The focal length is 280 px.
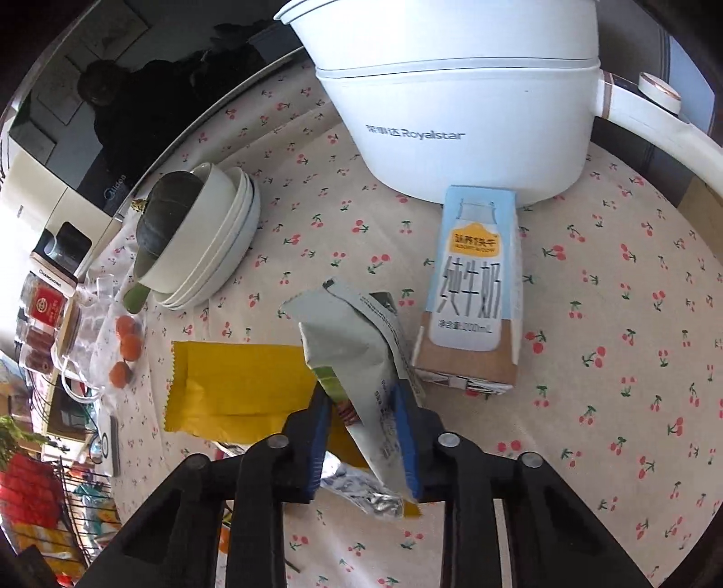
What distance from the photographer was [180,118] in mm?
194

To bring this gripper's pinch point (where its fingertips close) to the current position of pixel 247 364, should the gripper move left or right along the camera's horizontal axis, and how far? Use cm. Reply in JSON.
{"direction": "left", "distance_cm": 6.1}

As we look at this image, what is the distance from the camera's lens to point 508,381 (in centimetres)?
10.6

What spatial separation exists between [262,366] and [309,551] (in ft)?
0.446

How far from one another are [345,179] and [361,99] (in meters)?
0.121

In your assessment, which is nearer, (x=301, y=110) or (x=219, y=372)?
(x=219, y=372)

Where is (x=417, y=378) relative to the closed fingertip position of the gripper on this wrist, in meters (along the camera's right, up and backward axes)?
(0.026, 0.006, -0.009)

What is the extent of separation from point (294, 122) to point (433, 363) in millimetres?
336

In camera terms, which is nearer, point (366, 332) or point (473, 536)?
point (473, 536)

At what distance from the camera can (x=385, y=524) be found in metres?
0.126

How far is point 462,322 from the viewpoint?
4.85 inches

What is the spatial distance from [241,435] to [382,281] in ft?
0.430

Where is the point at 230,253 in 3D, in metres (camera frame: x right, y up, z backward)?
(-0.119, 0.058, -0.225)

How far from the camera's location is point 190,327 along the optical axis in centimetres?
25.8

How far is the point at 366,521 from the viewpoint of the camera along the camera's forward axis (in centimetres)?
13.0

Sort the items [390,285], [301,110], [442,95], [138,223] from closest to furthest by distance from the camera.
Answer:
1. [442,95]
2. [390,285]
3. [138,223]
4. [301,110]

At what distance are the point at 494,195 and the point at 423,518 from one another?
0.624 ft

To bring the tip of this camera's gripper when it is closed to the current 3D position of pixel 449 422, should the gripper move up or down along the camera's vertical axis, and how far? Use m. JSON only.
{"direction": "down", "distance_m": 0.020}

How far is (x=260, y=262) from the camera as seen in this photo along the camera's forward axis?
0.800 feet

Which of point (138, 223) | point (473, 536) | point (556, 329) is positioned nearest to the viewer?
point (473, 536)

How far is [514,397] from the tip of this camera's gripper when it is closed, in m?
0.081

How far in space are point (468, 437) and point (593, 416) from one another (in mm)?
75

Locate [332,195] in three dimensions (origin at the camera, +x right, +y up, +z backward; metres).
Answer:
(-0.030, 0.117, -0.246)

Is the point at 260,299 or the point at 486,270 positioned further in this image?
the point at 260,299

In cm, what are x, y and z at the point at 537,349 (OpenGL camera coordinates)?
(9.9, -1.8, -13.5)

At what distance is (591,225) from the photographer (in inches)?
5.75

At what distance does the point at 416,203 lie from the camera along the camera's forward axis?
20.6 cm
